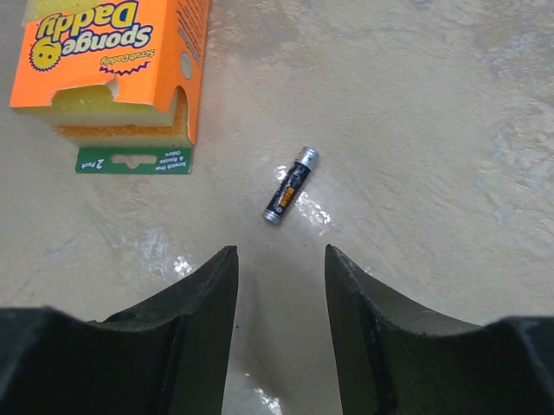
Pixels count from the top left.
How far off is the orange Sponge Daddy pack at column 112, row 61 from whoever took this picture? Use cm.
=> about 14.8 cm
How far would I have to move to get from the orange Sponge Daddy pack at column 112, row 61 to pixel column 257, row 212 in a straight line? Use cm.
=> about 9.5 cm
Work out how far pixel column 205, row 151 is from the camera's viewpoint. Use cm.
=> about 18.7 cm
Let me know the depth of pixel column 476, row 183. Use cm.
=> about 16.9 cm
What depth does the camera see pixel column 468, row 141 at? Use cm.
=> about 17.4 cm
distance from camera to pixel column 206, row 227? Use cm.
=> about 17.9 cm
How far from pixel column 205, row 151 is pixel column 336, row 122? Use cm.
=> about 7.3 cm
